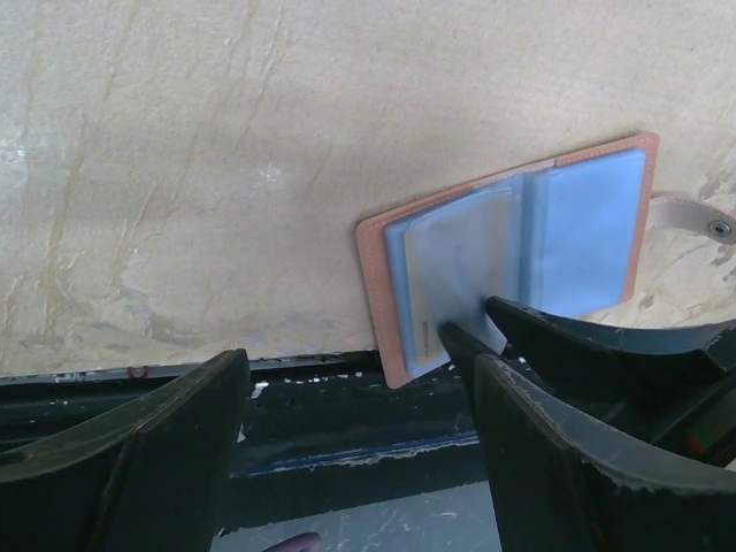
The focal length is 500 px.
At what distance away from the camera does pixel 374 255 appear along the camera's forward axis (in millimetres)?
223

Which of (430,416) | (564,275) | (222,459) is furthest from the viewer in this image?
(430,416)

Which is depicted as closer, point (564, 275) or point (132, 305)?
point (132, 305)

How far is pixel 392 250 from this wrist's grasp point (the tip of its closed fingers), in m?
0.082

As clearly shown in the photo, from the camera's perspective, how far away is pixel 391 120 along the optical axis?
0.644 feet

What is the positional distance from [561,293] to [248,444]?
0.188m

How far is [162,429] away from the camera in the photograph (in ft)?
0.301

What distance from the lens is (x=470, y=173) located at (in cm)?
22.2

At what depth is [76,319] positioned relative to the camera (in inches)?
7.70

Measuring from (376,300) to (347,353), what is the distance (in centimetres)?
3.7

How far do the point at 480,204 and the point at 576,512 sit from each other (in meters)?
0.167

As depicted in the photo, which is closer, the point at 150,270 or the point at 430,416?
the point at 150,270

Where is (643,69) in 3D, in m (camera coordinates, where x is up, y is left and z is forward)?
(0.096, -0.128, 0.224)

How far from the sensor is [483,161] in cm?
22.1

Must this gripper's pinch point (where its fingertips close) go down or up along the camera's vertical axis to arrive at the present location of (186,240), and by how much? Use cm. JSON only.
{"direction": "up", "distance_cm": 3.9}

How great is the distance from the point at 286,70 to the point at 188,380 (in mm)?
114

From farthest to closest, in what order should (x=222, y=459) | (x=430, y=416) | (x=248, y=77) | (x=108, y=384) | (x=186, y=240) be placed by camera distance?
(x=430, y=416) → (x=108, y=384) → (x=186, y=240) → (x=248, y=77) → (x=222, y=459)

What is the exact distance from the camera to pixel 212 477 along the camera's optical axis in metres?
0.117

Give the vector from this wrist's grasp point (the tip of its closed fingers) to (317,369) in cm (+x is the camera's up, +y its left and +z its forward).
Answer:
(-2.2, 2.3, 10.4)

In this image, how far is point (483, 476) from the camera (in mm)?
348

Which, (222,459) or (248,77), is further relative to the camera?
(248,77)

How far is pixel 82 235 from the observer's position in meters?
0.180

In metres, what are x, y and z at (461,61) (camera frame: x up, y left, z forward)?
(0.084, -0.037, 0.193)

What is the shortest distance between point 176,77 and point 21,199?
6.6 centimetres

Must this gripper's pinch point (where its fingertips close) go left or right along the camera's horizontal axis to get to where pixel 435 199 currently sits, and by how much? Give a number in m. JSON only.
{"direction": "right", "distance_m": 0.033}

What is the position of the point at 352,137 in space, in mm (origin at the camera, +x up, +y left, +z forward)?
(54, 6, 195)

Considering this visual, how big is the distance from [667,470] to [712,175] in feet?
0.929
